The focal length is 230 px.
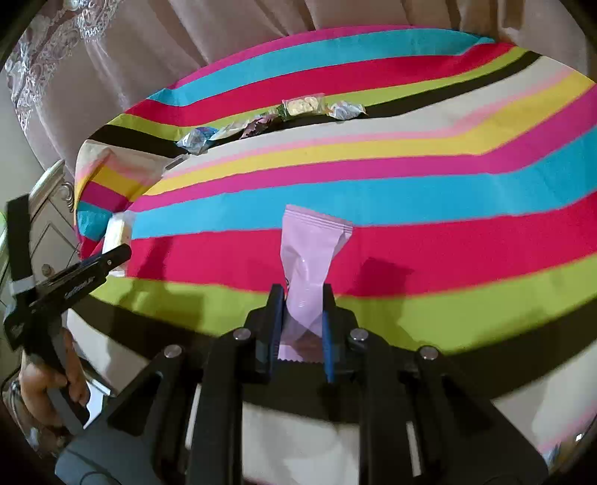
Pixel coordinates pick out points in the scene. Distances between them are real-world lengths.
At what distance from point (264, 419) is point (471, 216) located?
8.94 inches

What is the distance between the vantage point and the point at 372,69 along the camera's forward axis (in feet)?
1.09

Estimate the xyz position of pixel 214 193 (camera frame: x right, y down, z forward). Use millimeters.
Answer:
(-118, -55, 291)

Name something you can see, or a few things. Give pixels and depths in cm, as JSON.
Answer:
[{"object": "striped cloth", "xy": [429, 194], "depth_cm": 19.2}, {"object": "pink sachet", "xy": [310, 254], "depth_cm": 11.6}]

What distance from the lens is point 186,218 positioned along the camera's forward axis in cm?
27.2

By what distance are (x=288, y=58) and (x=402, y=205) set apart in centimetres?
38.4

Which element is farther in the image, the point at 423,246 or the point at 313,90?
the point at 313,90

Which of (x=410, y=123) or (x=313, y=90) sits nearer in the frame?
(x=410, y=123)

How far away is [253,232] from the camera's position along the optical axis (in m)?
0.22

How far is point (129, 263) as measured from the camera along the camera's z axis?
0.25 metres

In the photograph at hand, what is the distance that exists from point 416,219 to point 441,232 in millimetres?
25

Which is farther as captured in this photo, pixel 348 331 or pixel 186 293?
pixel 186 293

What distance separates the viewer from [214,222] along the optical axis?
248 mm

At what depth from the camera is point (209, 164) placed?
359 mm

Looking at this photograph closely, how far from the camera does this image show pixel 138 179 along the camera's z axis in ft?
1.25

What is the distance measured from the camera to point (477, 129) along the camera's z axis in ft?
0.69

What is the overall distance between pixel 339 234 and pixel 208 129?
43.4cm

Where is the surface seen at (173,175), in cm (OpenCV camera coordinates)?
(-24.8, -11.3, 38.4)
